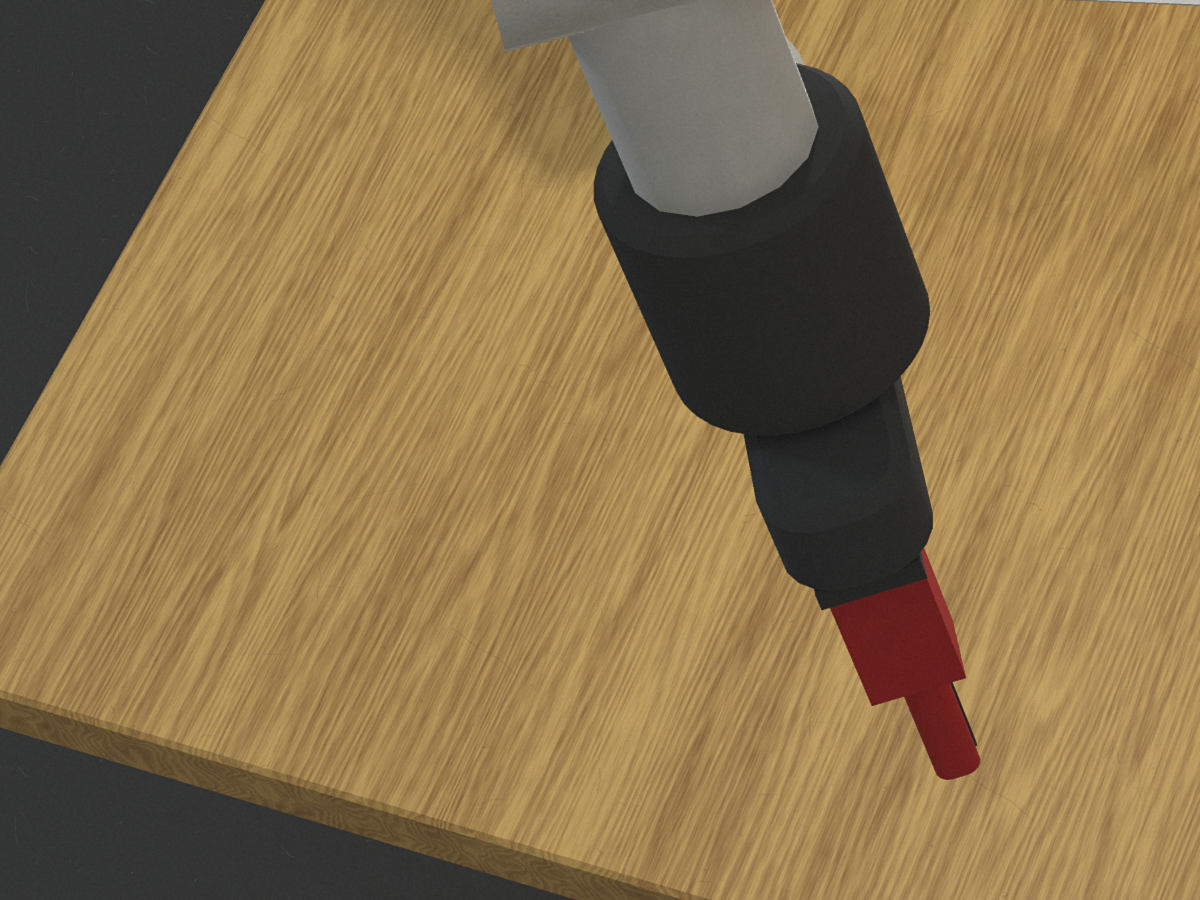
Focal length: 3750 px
How far is the point at (271, 691) from me, looking through this camera (cm)?
Answer: ~131 centimeters
What's the spatial distance between the point at (272, 877) and the point at (385, 743) (cm)?
Answer: ~87 centimeters
Is the point at (536, 677) nearer than 200 centimeters to the camera or not?
Answer: yes
